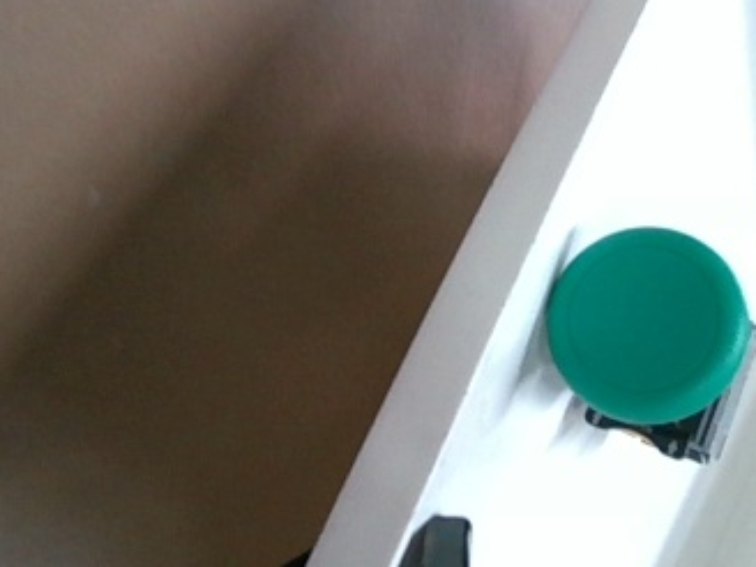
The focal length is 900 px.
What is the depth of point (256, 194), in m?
0.213
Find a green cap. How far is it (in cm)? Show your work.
Location: (646, 314)
Edge pixels: (605, 238), (692, 413)
Span in the image = sqrt((692 - 605)**2 + (413 - 238)**2) = 195 px
True span ~ 4.0 cm
Distance from the camera = focal length * true span / span in the image = 900 * 4.0 / 195 = 18.5 cm
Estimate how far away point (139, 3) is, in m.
0.171
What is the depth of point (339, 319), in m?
0.256
